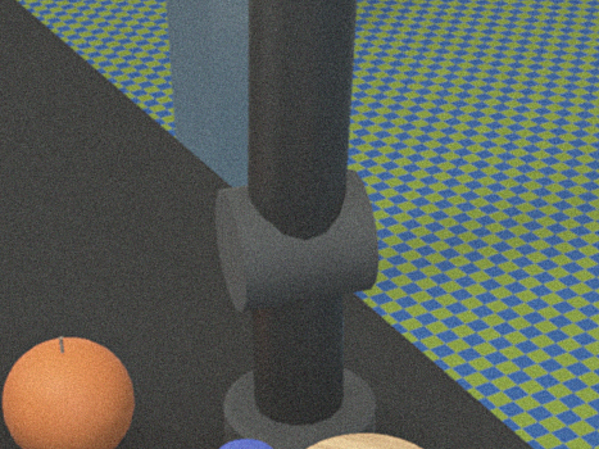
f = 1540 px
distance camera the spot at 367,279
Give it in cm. 84.2 cm
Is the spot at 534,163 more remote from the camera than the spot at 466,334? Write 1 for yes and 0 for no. 1
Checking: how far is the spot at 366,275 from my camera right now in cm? 84.0 cm
